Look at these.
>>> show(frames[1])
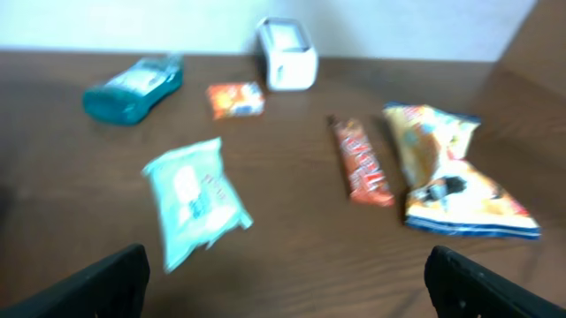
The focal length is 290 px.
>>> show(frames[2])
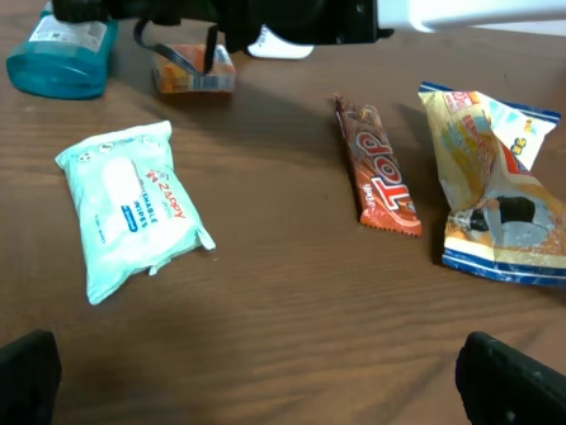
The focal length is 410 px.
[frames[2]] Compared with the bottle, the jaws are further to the right in the image.
